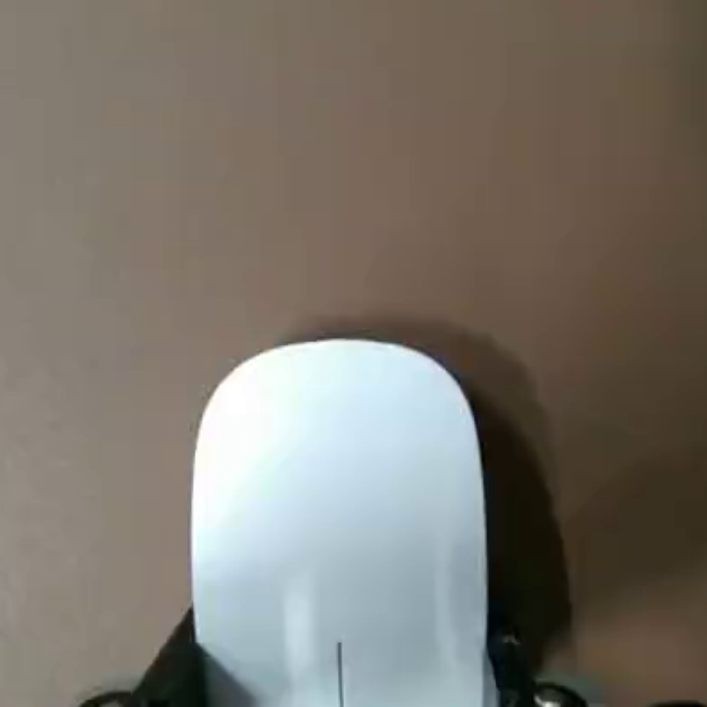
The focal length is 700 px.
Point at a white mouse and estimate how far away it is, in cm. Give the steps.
Position in the image: (342, 550)
Endpoints: (194, 586), (486, 572)
Apparent span = √((486 - 194)² + (586 - 572)²) = 292 px
Physical span ≈ 5.6 cm
Depth = focal length · physical span / apparent span = 700 · 5.6 / 292 = 13.4 cm
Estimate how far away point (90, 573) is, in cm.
15.4
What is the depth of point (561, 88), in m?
0.142
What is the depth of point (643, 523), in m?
0.152
